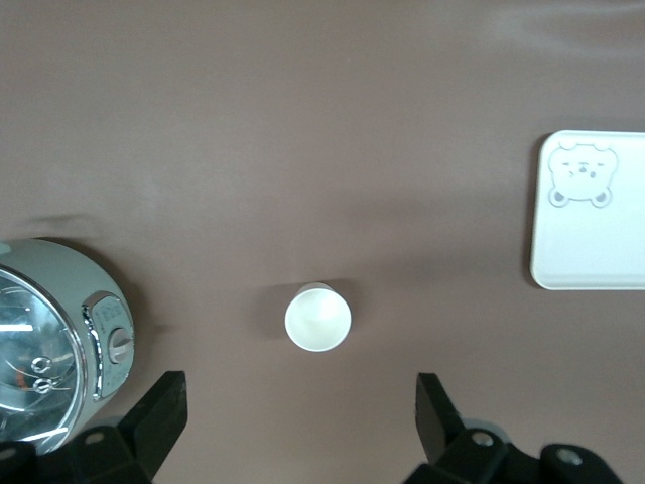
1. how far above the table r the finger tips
The tips are 0.373m up.
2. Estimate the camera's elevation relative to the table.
The camera is at 0.529m.
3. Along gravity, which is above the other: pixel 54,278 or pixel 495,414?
It's pixel 54,278.
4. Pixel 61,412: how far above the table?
Its height is 0.101m.
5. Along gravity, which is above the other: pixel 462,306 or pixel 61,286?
It's pixel 61,286.
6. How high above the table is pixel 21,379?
It's 0.089m up.
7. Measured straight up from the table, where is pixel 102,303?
Its height is 0.082m.
